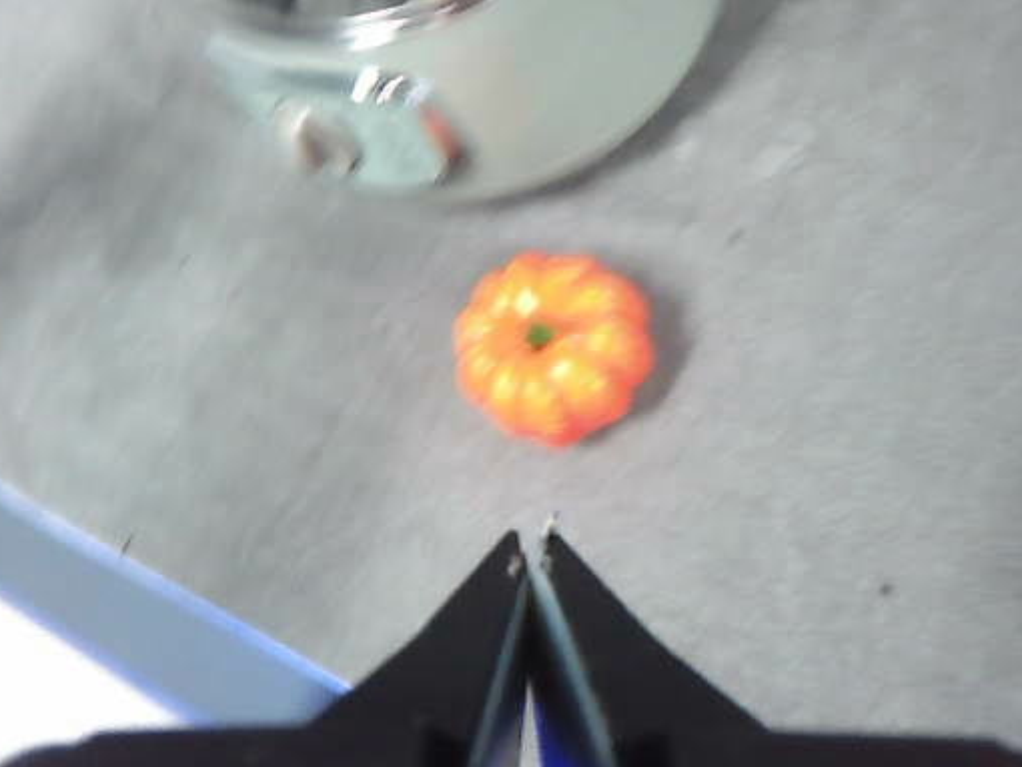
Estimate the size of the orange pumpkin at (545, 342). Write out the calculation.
Real size ≈ 8.0 cm
Edges: (471, 298), (633, 395)
Size in the image = √((633 - 471)² + (395 - 298)²) = 189 px
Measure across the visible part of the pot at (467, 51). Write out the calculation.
Real size ≈ 21.0 cm
Edges: (211, 50), (698, 50)
Size in the image = 698 - 211 = 487 px
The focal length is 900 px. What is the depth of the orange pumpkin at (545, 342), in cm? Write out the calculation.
Depth = focal length · real size / size in the image = 900 · 8.0 / 189 = 38.1 cm
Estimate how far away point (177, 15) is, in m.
0.58
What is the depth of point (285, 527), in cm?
42.6
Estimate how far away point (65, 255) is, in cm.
52.9
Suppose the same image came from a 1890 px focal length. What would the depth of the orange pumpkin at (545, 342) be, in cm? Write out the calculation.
Depth = focal length · real size / size in the image = 1890 · 8.0 / 189 = 80.0 cm
